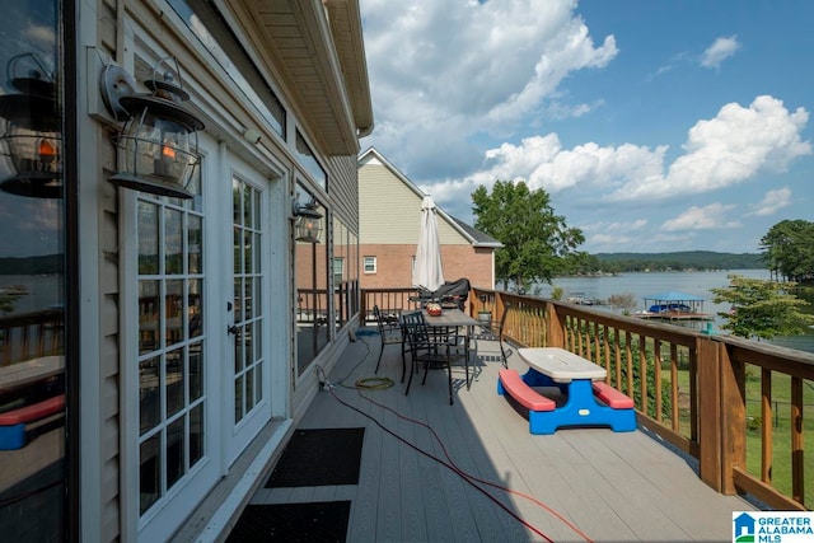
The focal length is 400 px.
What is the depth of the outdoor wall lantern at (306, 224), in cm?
344.1
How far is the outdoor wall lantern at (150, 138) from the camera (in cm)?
110.9
